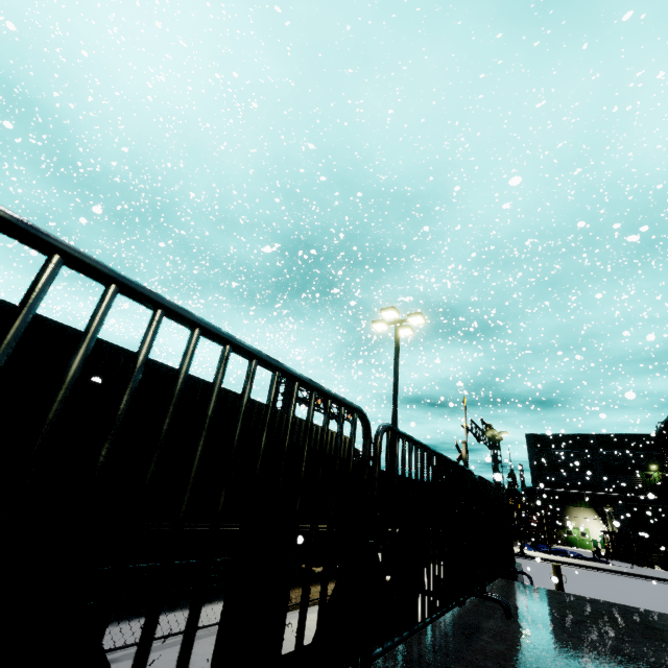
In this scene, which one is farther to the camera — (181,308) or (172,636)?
(172,636)

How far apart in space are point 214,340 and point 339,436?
616mm

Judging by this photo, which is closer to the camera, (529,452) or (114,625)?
(114,625)

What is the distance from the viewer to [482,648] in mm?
1825

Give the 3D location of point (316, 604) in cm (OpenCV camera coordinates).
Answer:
(-40, 622, 767)

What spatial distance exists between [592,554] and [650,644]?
155 ft

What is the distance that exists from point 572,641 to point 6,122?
11.1 meters

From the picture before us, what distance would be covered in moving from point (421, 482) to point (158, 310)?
5.48ft

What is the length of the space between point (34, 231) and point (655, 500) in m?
61.7

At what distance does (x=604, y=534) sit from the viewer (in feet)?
117

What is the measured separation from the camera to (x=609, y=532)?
1335 inches

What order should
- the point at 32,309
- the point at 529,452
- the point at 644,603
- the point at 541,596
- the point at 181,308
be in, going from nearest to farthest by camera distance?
1. the point at 32,309
2. the point at 181,308
3. the point at 541,596
4. the point at 644,603
5. the point at 529,452

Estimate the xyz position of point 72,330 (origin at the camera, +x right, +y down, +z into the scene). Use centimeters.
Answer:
(-425, -6, 543)

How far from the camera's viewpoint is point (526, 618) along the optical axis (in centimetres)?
251

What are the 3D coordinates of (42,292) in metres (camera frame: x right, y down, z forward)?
(-0.47, -0.07, 0.54)

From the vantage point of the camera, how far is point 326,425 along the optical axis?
3.77 ft

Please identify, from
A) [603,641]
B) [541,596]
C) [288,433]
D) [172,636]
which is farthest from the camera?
[172,636]

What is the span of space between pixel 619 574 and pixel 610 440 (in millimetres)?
33349

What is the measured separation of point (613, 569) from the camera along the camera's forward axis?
22.1 m

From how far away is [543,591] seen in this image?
3.63m

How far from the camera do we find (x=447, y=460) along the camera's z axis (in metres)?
2.27

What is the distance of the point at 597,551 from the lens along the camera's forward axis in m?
36.2

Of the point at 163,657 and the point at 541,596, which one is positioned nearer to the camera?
the point at 541,596
